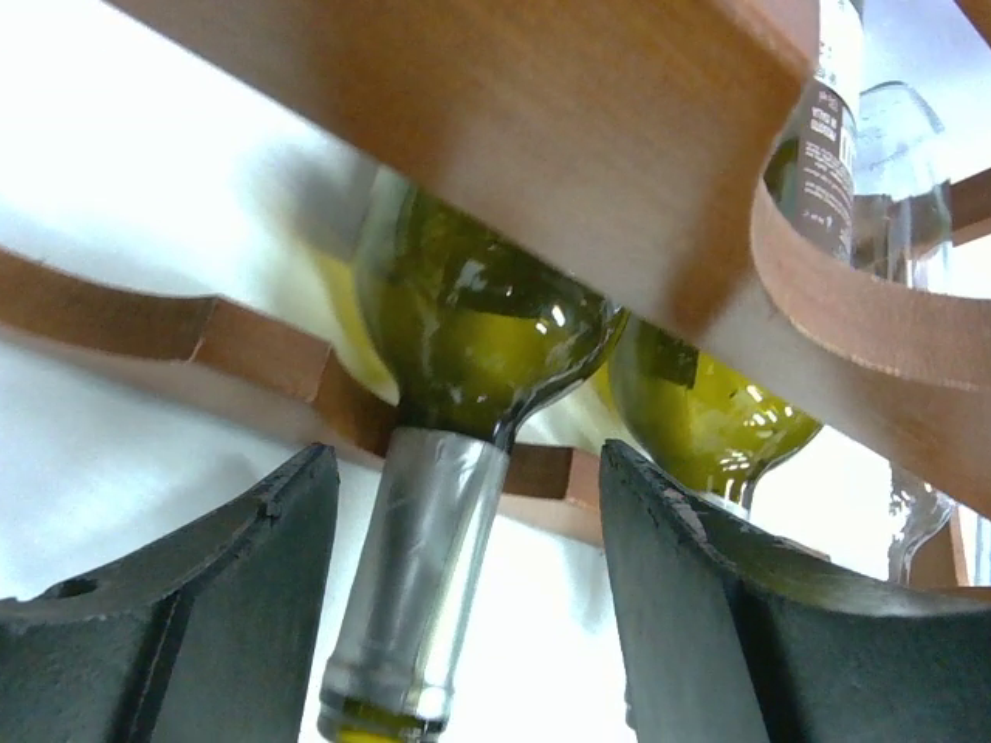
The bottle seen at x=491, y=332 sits 29 mm from the gripper's fingertips.
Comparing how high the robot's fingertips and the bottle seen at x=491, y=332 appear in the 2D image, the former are lower.
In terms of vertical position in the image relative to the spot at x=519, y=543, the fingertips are further up.
